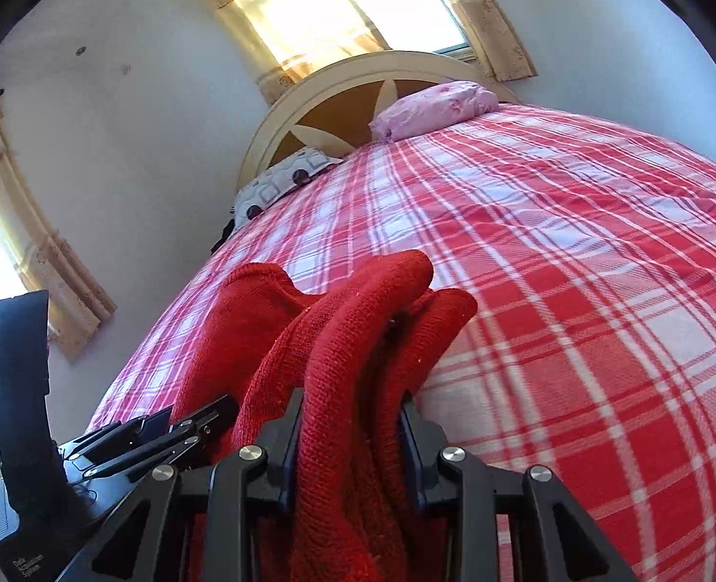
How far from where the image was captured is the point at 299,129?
5.188 feet

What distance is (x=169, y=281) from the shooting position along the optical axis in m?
1.727

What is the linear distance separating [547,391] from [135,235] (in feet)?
7.071

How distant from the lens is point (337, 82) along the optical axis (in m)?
1.400

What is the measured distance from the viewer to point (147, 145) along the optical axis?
1.628m

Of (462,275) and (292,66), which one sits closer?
(462,275)

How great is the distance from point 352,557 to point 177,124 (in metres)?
2.342

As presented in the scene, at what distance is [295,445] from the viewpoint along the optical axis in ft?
0.268

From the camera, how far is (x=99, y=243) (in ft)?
4.147

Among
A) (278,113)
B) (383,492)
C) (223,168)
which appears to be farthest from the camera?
(223,168)

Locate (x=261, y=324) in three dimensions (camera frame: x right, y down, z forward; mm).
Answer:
(-73, 24, 214)

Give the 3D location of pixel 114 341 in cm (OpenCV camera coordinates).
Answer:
(-133.6, 24.2, 121.0)

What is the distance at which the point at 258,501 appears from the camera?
2.35 inches

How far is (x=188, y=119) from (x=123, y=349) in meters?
1.549

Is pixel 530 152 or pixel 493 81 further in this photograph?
pixel 493 81

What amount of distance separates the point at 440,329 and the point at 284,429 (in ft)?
0.257

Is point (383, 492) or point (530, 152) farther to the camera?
point (530, 152)

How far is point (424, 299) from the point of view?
141 mm

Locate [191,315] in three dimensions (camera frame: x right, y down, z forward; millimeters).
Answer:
(-398, 53, 631)

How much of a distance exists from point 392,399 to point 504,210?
0.332 metres

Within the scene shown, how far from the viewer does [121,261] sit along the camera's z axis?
140.0 cm

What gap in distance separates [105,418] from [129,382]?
11.1 centimetres

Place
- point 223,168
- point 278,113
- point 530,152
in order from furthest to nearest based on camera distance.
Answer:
point 223,168, point 278,113, point 530,152
